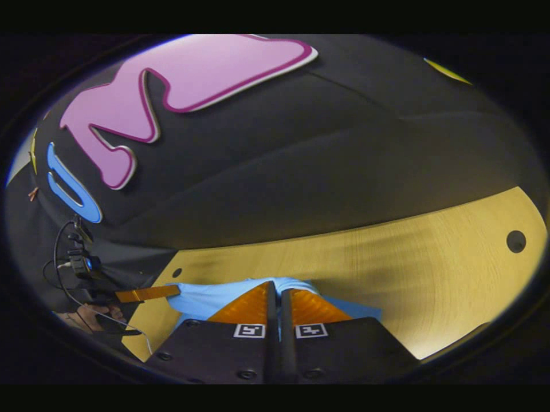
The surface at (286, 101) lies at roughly 14.8cm from the camera.
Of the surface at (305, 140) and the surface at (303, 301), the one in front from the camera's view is the surface at (303, 301).
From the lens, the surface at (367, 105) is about 13.5cm away.
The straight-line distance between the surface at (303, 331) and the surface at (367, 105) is 20.3cm.
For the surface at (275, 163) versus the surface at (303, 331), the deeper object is the surface at (275, 163).
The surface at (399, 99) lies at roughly 11.8cm from the camera.
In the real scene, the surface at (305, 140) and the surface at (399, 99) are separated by 11.5cm, point to point.
